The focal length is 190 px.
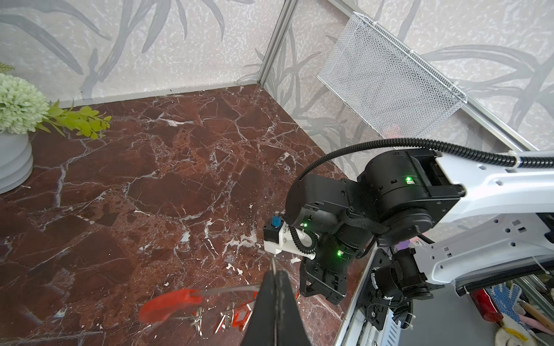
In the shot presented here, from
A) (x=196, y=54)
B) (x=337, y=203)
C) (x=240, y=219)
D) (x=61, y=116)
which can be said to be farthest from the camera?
(x=196, y=54)

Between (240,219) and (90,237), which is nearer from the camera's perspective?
(90,237)

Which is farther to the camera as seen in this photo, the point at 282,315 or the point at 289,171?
the point at 289,171

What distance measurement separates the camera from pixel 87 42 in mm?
406

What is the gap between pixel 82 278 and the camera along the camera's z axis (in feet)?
0.942

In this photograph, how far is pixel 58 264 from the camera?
0.284 meters

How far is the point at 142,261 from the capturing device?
32.9 cm

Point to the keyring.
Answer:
(170, 300)

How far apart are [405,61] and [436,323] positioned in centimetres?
67.5

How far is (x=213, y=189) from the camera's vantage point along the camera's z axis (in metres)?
0.462

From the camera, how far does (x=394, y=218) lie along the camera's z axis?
20.1 cm

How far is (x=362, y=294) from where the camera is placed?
47.1cm

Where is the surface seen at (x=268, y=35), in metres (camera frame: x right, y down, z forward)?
(-0.027, -0.491, 0.748)

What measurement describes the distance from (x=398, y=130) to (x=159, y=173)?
0.664 metres

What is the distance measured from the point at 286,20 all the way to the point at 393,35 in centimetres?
36.9

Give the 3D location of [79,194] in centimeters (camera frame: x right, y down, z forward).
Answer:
(-34.6, 3.7, 34.2)

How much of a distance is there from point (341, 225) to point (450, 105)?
19.71 inches

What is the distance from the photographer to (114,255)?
0.318m
